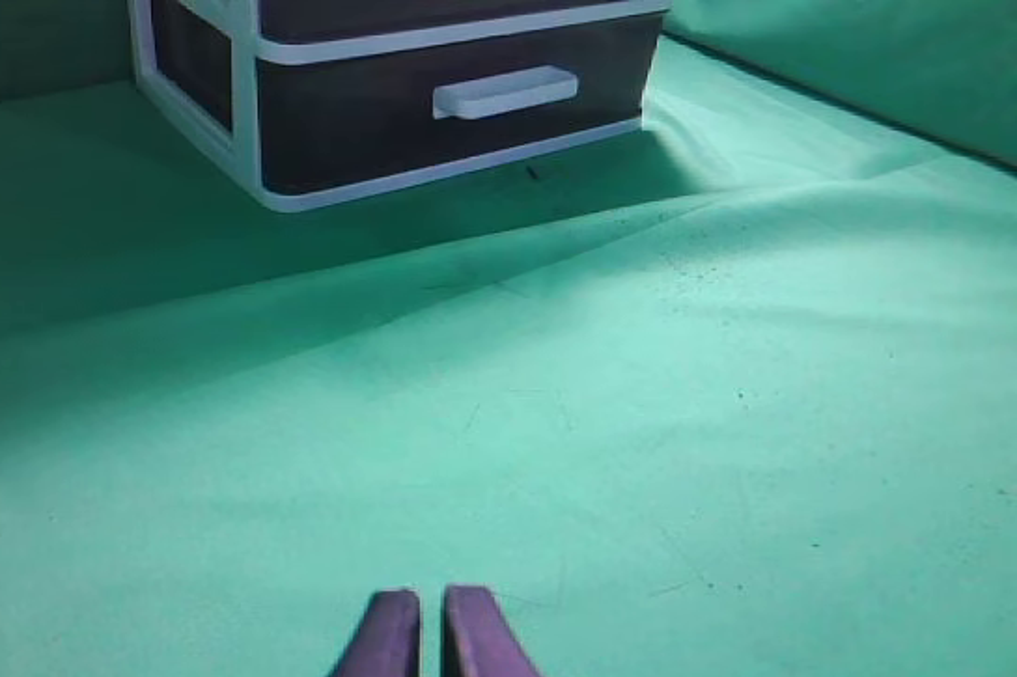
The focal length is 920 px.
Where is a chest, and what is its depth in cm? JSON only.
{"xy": [385, 96], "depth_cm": 58.5}
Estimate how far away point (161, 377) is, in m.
0.45
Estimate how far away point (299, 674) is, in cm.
33.1
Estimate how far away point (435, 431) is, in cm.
43.9
